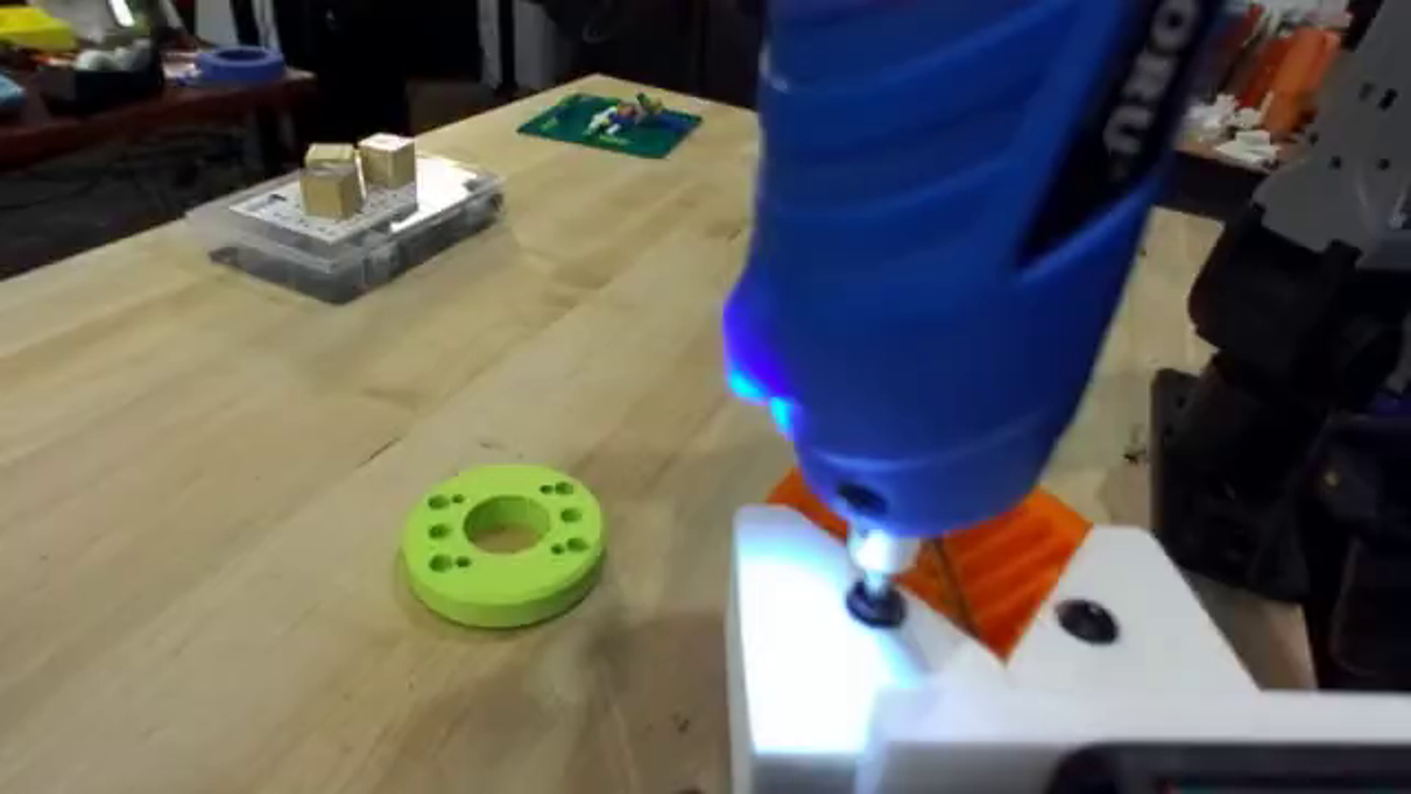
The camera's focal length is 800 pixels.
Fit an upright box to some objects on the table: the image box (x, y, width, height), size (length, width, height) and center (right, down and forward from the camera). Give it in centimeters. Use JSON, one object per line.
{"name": "green plastic ring", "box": [401, 465, 203, 161], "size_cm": [8.4, 8.3, 2.1], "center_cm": [-9.0, 6.9, 36.1]}

